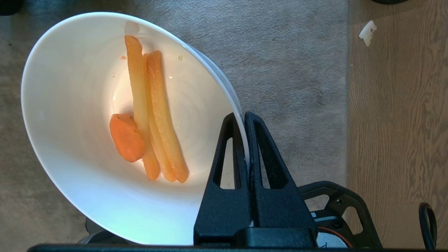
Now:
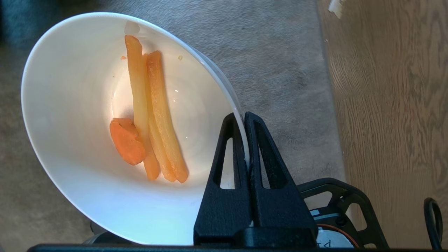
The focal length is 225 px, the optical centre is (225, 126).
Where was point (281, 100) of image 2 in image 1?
[298, 116]
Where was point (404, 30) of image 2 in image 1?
[426, 68]
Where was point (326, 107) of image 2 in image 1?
[339, 129]
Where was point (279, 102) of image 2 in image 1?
[295, 116]
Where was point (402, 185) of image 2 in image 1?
[397, 214]
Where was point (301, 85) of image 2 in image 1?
[319, 104]
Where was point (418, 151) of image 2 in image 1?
[418, 183]
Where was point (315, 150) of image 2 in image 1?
[322, 169]
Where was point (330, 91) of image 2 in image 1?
[346, 114]
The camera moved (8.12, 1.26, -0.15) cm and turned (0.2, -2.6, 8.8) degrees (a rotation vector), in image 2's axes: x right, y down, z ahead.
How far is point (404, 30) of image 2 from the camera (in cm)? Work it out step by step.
In image 1: (426, 68)
Lens distortion: small
Without the rotation = (426, 68) rotated by (-0.2, 2.6, -8.8) degrees = (433, 34)
Disparity in x = 433 - 404 = 29 px
Pixels from centre = 433 - 225 = 208 px
Depth = (focal length * move right - pixels from centre * move ahead) / disparity = (225 * 8.12 - 208 * (-0.15)) / 29 = (1827 - (-31.2)) / 29 = 1858.2 / 29 = 64.1 cm
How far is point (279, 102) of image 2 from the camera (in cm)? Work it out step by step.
In image 1: (295, 116)
Lens distortion: small
Without the rotation = (295, 116) rotated by (-0.2, 2.6, -8.8) degrees = (304, 105)
Disparity in x = 304 - 279 = 25 px
Pixels from centre = 304 - 225 = 79 px
Depth = (focal length * move right - pixels from centre * move ahead) / disparity = (225 * 8.12 - 79 * (-0.15)) / 25 = (1827 - (-11.85)) / 25 = 1838.85 / 25 = 73.6 cm
